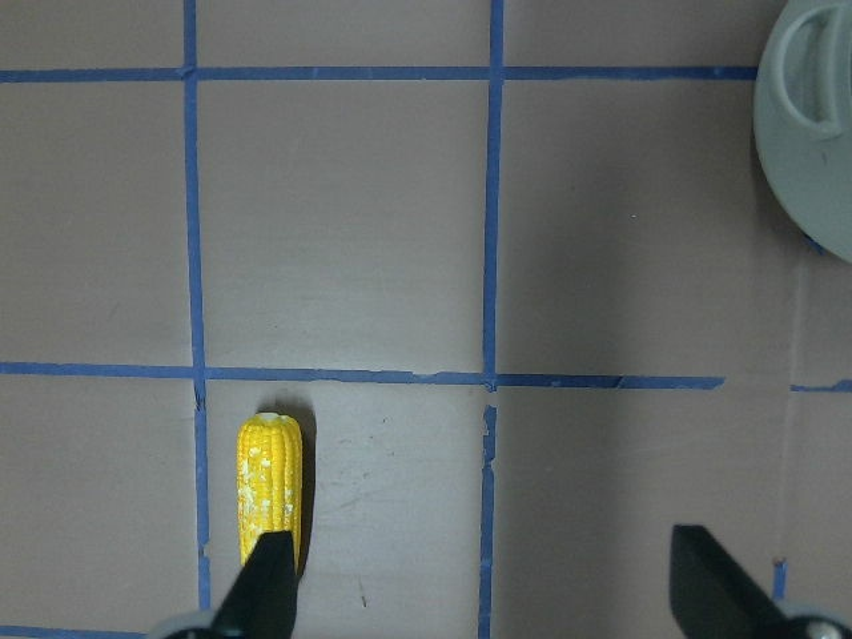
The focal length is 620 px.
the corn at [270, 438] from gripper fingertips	33cm
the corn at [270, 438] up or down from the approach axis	down
